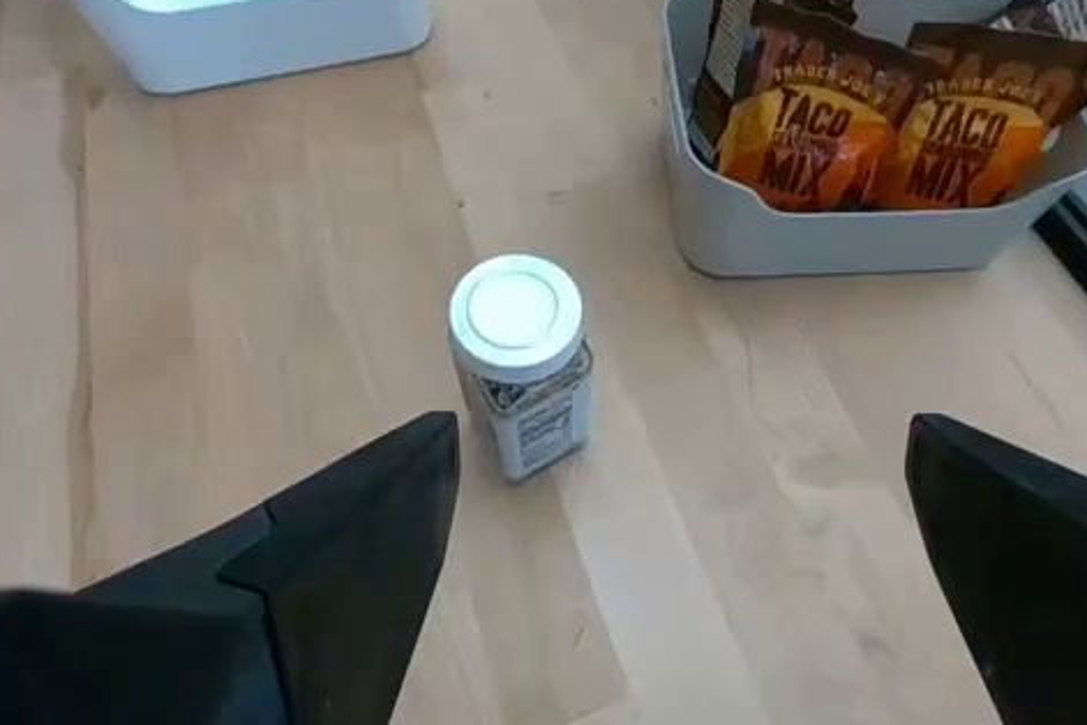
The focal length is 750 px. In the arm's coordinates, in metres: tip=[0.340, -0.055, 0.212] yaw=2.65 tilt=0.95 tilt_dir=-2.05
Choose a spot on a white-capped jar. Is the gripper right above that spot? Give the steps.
White-capped jar: pixel (520, 345)
Spot straight below the gripper: (645, 672)
Gap right in the picture ≈ -0.043 m
Gap up in the picture ≈ 0.082 m
Picture right, in the arm's axes = (cos(yaw), sin(yaw)) = (cos(2.65), sin(2.65)) = (-0.882, 0.472)
Picture up, in the arm's axes = (-sin(yaw), cos(yaw)) = (-0.472, -0.882)
Move = gap right · picture right + gap up · picture up = -0.043 · (-0.882, 0.472) + 0.082 · (-0.472, -0.882) = (-0.001, -0.093) m
New position = tip + move = (0.340, -0.055) + (-0.001, -0.093) = (0.339, -0.148) m
Length of the move = √((-0.001)² + (-0.093)²) = 0.093 m
Lined up (within 0.02 m)? 0.093 ≥ 0.02, so no
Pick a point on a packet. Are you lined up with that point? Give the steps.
Packet: pixel (827, 79)
Spot straight below the gripper: (645, 672)
Gap right in the picture ≈ 0.080 m
Gap up in the picture ≈ 0.223 m
Picture right, in the arm's axes = (cos(yaw), sin(yaw)) = (cos(2.65), sin(2.65)) = (-0.882, 0.472)
Picture up, in the arm's axes = (-sin(yaw), cos(yaw)) = (-0.472, -0.882)
Move = gap right · picture right + gap up · picture up = 0.080 · (-0.882, 0.472) + 0.223 · (-0.472, -0.882) = (-0.176, -0.159) m
New position = tip + move = (0.340, -0.055) + (-0.176, -0.159) = (0.164, -0.214) m
Length of the move = √((-0.176)² + (-0.159)²) = 0.237 m
Lined up (within 0.02 m)? 0.237 ≥ 0.02, so no
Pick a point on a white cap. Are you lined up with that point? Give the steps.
White cap: pixel (513, 299)
Spot straight below the gripper: (645, 672)
Gap right in the picture ≈ -0.046 m
Gap up in the picture ≈ 0.099 m
Picture right, in the arm's axes = (cos(yaw), sin(yaw)) = (cos(2.65), sin(2.65)) = (-0.882, 0.472)
Picture up, in the arm's axes = (-sin(yaw), cos(yaw)) = (-0.472, -0.882)
Move = gap right · picture right + gap up · picture up = -0.046 · (-0.882, 0.472) + 0.099 · (-0.472, -0.882) = (-0.006, -0.109) m
New position = tip + move = (0.340, -0.055) + (-0.006, -0.109) = (0.334, -0.164) m
Length of the move = √((-0.006)² + (-0.109)²) = 0.109 m
Lined up (within 0.02 m)? 0.109 ≥ 0.02, so no
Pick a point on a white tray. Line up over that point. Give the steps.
White tray: pixel (739, 238)
Spot straight below the gripper: (645, 672)
Gap right in the picture ≈ 0.046 m
Gap up in the picture ≈ 0.181 m
Picture right, in the arm's axes = (cos(yaw), sin(yaw)) = (cos(2.65), sin(2.65)) = (-0.882, 0.472)
Picture up, in the arm's axes = (-sin(yaw), cos(yaw)) = (-0.472, -0.882)
Move = gap right · picture right + gap up · picture up = 0.046 · (-0.882, 0.472) + 0.181 · (-0.472, -0.882) = (-0.126, -0.138) m
New position = tip + move = (0.340, -0.055) + (-0.126, -0.138) = (0.214, -0.193) m
Length of the move = √((-0.126)² + (-0.138)²) = 0.187 m
Lined up before the move (within 0.02 m)? 0.187 ≥ 0.02, so no
